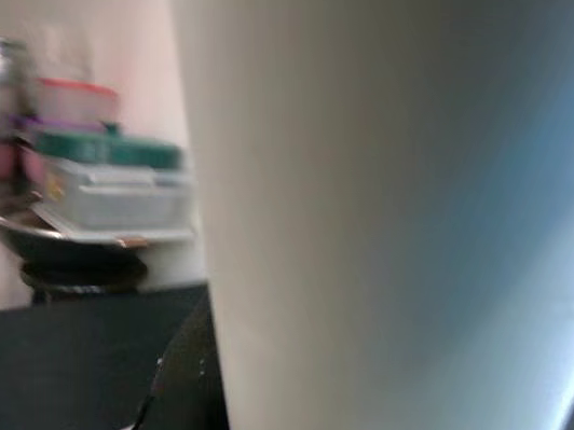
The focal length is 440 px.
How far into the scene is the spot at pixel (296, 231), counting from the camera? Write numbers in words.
five centimetres

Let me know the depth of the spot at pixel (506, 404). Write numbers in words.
six centimetres

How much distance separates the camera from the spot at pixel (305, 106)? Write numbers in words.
five centimetres

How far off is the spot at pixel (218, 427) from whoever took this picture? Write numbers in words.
six centimetres

